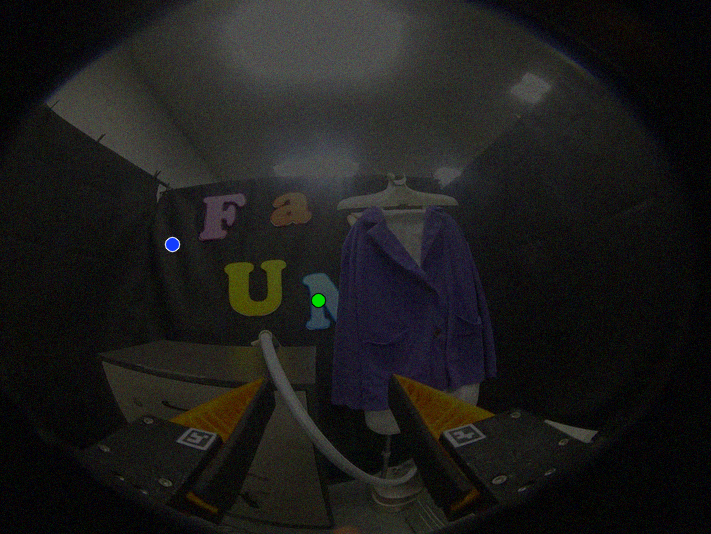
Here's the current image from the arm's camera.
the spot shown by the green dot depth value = 104.8 cm
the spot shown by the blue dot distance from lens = 95.9 cm
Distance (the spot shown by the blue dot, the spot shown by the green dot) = 81.3 cm
